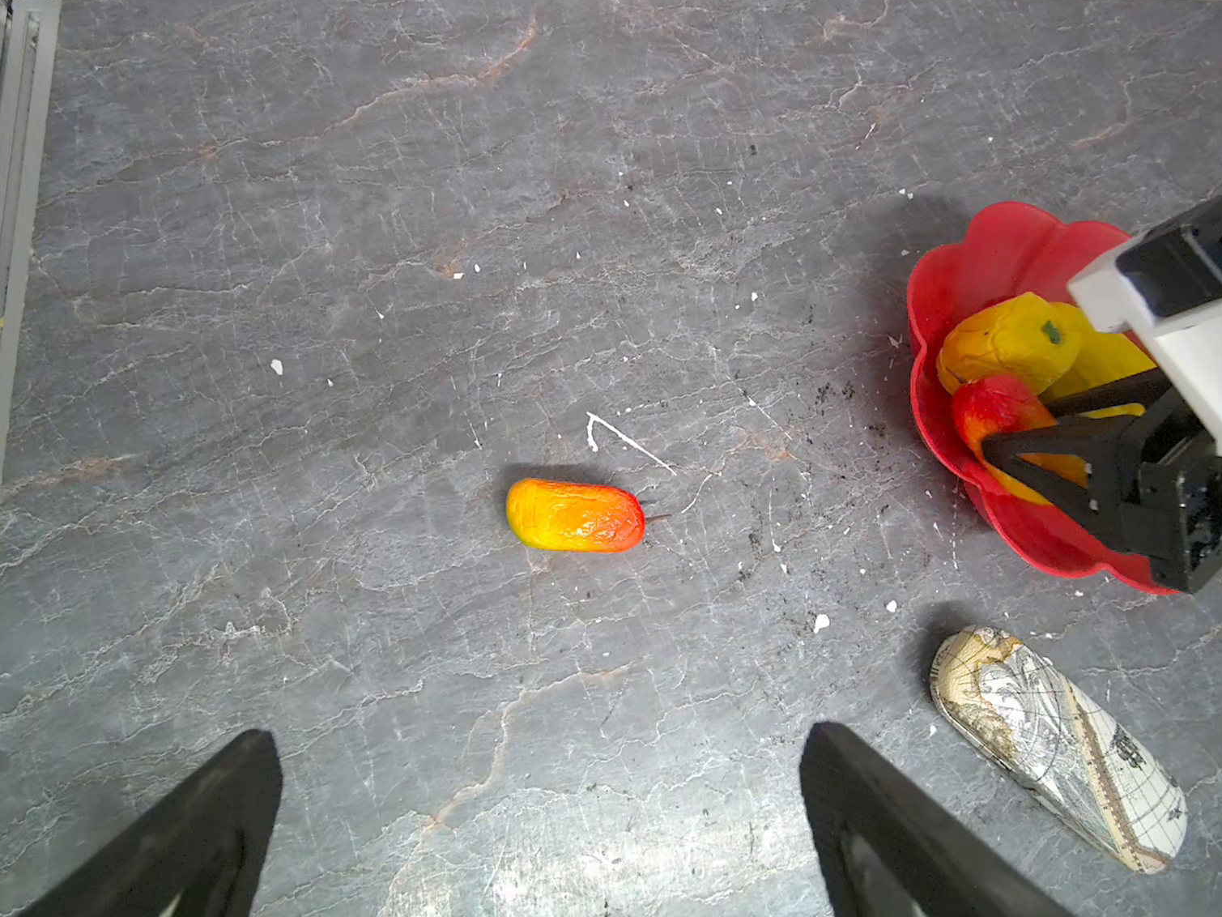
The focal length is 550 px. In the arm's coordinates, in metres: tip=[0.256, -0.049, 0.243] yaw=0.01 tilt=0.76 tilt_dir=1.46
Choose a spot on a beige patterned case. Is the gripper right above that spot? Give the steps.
Beige patterned case: at (1060, 749)
Where the gripper would land: (494, 669)
Gap right in the image ≈ 0.327 m
Gap up in the image ≈ -0.046 m
Image right, in the arm's axes = (cos(yaw), sin(yaw)) = (cos(0.01), sin(0.01)) = (1.000, 0.010)
Image up, in the arm's axes = (-sin(yaw), cos(yaw)) = (-0.010, 1.000)
Move = gap right × image right + gap up × image up = 0.327 × (1.000, 0.010) + (-0.046) × (-0.010, 1.000) = (0.327, -0.043) m
New position = tip + move = (0.256, -0.049) + (0.327, -0.043) = (0.583, -0.092) m
Distance to move = √(0.327² + (-0.043)²) = 0.330 m
Lined up (within 0.02 m)? 0.330 ≥ 0.02, so no
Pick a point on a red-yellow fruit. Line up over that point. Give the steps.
Red-yellow fruit: at (991, 405)
Where the gripper would land: (494, 669)
Gap right in the image ≈ 0.284 m
Gap up in the image ≈ 0.134 m
Image right, in the arm's axes = (cos(yaw), sin(yaw)) = (cos(0.01), sin(0.01)) = (1.000, 0.010)
Image up, in the arm's axes = (-sin(yaw), cos(yaw)) = (-0.010, 1.000)
Move = gap right × image right + gap up × image up = 0.284 × (1.000, 0.010) + 0.134 × (-0.010, 1.000) = (0.283, 0.137) m
New position = tip + move = (0.256, -0.049) + (0.283, 0.137) = (0.539, 0.088) m
Distance to move = √(0.283² + 0.137²) = 0.314 m
Lined up before moving (within 0.02 m)? 0.314 ≥ 0.02, so no
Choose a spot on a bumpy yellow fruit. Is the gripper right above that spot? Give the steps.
Bumpy yellow fruit: at (1003, 344)
Where the gripper would land: (494, 669)
Gap right in the image ≈ 0.308 m
Gap up in the image ≈ 0.174 m
Image right, in the arm's axes = (cos(yaw), sin(yaw)) = (cos(0.01), sin(0.01)) = (1.000, 0.010)
Image up, in the arm's axes = (-sin(yaw), cos(yaw)) = (-0.010, 1.000)
Move = gap right × image right + gap up × image up = 0.308 × (1.000, 0.010) + 0.174 × (-0.010, 1.000) = (0.306, 0.177) m
New position = tip + move = (0.256, -0.049) + (0.306, 0.177) = (0.562, 0.128) m
Distance to move = √(0.306² + 0.177²) = 0.354 m
Lined up (within 0.02 m)? 0.354 ≥ 0.02, so no
